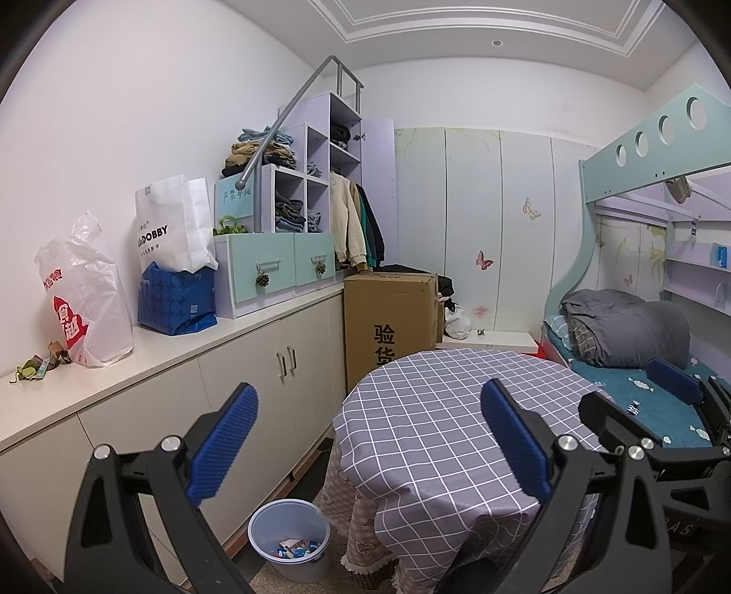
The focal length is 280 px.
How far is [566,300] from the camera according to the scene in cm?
158.1

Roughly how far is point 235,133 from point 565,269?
226.4 centimetres

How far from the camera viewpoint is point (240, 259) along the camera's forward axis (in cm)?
90.0

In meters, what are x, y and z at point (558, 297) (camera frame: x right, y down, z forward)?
(1.350, -0.056, 1.669)

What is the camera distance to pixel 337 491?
537 mm

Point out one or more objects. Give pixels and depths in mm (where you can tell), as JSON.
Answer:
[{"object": "bin", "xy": [290, 543]}, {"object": "round table", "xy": [438, 411], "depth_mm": 491}, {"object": "trash", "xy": [39, 363]}, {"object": "worktop", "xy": [182, 347], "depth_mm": 635}]

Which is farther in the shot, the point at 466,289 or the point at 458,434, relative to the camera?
the point at 466,289

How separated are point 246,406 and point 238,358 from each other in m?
0.779

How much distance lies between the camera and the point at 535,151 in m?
1.533

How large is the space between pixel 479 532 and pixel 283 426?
91.4cm

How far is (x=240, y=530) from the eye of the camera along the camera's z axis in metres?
0.706

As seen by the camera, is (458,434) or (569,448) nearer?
(569,448)

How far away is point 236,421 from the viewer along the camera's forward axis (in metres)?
0.091

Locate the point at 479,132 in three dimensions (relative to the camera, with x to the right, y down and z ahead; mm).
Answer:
(805, -1254, 1644)

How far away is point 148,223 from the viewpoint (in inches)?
26.41

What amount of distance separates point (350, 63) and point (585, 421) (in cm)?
274.4

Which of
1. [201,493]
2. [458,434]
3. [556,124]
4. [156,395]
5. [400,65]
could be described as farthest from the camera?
[400,65]

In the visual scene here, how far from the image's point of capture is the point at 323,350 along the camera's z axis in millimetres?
1315
